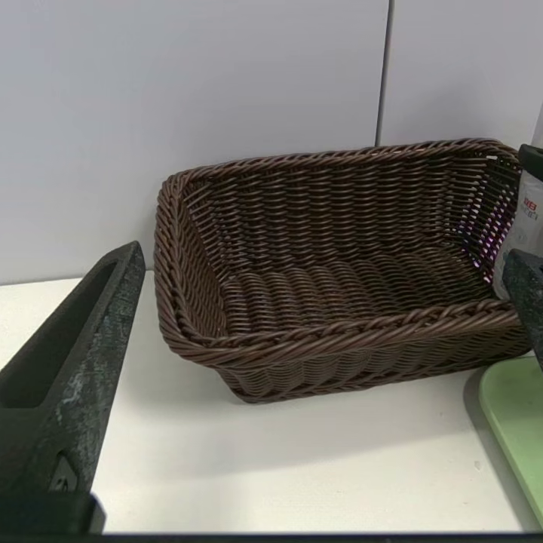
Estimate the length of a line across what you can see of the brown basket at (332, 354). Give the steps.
Physical size ≈ 18.9 cm
Edges: (330, 153), (352, 389)
Apparent size = √((352 − 330)² + (389 − 153)²) = 237 px
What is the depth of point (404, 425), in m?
0.330
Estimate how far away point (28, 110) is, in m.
0.358
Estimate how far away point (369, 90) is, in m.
0.381
